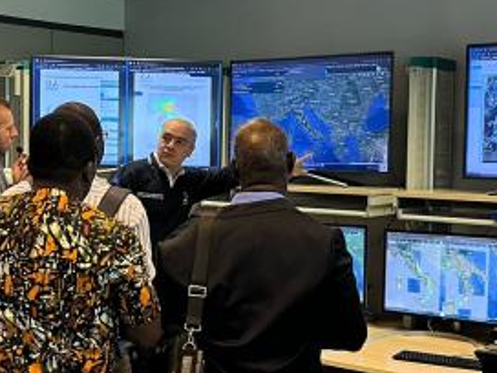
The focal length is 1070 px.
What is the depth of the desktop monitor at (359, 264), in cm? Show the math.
Edges: (340, 225), (365, 303)
Physical span ≈ 35.8 cm
Span in the image = √((365 - 340)² + (303 - 225)²) = 82 px
Depth = focal length · physical span / span in the image = 1070 · 35.8 / 82 = 467.1 cm
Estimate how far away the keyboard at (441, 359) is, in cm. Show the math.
Edges: (393, 355), (480, 364)
Physical span ≈ 32.7 cm
Span in the image = √((480 - 393)² + (364 - 355)²) = 87 px
Depth = focal length · physical span / span in the image = 1070 · 32.7 / 87 = 402.2 cm
